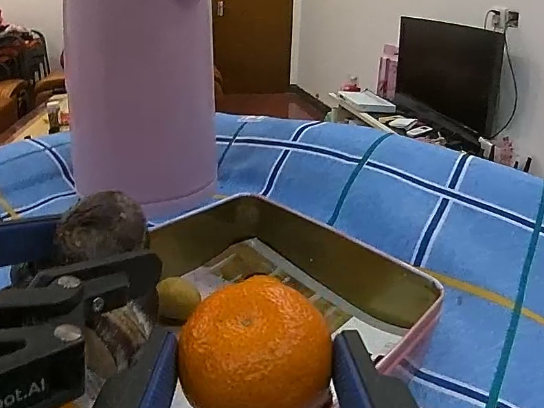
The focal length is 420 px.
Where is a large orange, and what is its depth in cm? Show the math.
Location: (256, 343)
Opposite edges: (181, 383), (328, 331)
Apparent size = √((328 - 181)² + (383 - 331)²) = 156 px
Real size ≈ 4.3 cm
Depth = focal length · real size / apparent size = 420 · 4.3 / 156 = 11.6 cm
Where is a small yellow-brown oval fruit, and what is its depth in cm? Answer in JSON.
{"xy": [180, 297], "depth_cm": 22.7}
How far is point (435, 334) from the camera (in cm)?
23.0
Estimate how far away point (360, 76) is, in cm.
281.4
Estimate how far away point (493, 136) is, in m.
1.542
